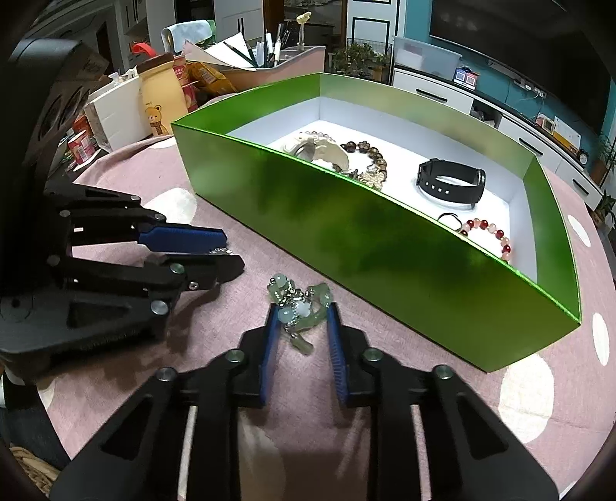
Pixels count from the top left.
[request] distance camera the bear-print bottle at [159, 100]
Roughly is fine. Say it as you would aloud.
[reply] twenty-five centimetres
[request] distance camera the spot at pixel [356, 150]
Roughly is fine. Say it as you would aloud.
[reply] twenty-four centimetres
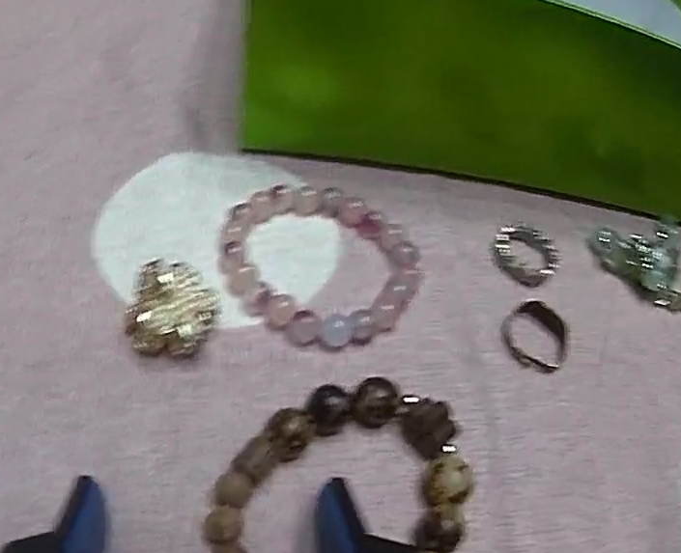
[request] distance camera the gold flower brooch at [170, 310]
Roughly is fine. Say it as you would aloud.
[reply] fourteen centimetres
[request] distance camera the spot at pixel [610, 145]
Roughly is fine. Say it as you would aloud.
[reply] twenty centimetres
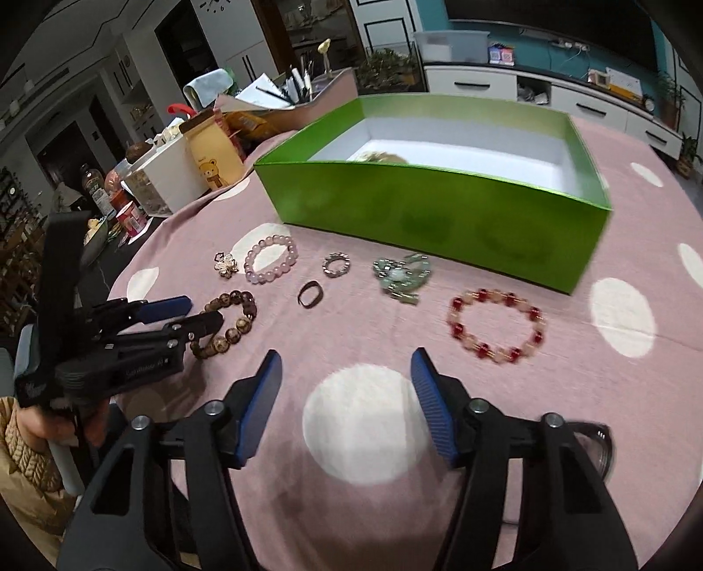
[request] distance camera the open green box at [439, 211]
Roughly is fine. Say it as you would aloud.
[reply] sixteen centimetres
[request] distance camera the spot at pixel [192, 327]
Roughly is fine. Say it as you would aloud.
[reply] seventeen centimetres
